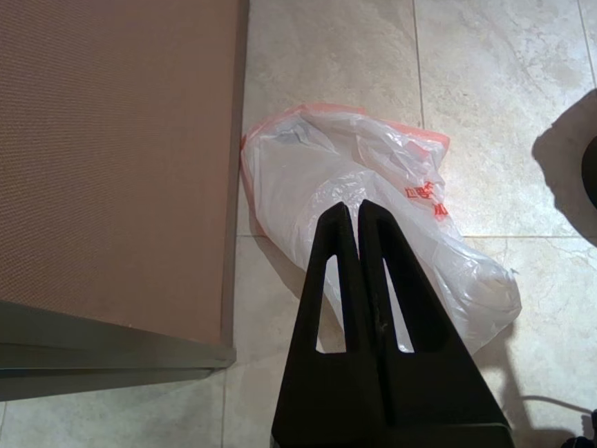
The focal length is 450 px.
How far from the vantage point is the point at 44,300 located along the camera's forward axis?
0.796ft

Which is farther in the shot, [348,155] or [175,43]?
[348,155]

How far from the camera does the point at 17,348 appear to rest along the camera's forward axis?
0.226 m

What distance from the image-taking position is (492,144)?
2.449 feet

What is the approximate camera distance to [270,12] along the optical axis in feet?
2.748

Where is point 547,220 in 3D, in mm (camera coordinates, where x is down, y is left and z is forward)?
(-5, -394, 700)

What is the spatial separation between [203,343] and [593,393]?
543 millimetres

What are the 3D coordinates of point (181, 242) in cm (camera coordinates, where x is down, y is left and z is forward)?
(1.8, 11.5, 44.8)

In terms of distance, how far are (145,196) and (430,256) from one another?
1.071ft

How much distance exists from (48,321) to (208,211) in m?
0.314

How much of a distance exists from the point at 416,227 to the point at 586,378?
1.132ft

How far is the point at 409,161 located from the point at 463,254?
0.612 ft

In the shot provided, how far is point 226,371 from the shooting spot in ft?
2.079

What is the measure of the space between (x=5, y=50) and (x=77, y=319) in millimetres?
145

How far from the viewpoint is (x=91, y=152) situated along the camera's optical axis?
292 mm

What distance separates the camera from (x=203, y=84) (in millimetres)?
547

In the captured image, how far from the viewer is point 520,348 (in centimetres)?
63.4

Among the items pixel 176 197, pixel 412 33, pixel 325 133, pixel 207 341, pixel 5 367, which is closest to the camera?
pixel 5 367

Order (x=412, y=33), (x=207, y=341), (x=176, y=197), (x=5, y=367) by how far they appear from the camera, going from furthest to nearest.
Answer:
(x=412, y=33) > (x=207, y=341) > (x=176, y=197) > (x=5, y=367)

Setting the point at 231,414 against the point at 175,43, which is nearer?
the point at 175,43

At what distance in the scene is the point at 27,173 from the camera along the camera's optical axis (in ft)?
0.768

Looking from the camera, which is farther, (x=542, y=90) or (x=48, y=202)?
(x=542, y=90)

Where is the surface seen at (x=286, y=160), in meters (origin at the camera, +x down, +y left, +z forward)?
(-0.095, 0.018, 0.678)
